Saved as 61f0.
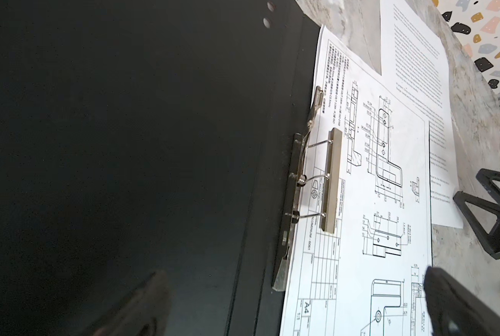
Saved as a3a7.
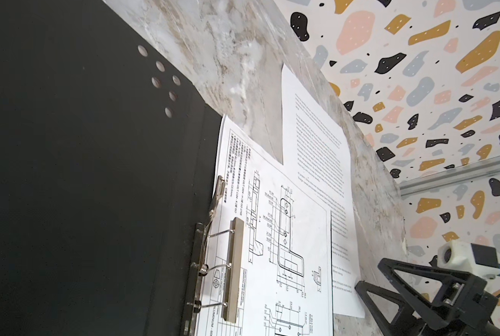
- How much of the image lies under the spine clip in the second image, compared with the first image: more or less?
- less
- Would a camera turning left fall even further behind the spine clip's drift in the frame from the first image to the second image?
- no
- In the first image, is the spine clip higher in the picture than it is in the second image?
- yes
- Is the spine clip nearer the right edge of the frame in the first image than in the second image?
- yes
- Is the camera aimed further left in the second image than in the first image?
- no
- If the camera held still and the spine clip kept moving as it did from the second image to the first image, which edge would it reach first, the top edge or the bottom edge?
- the top edge
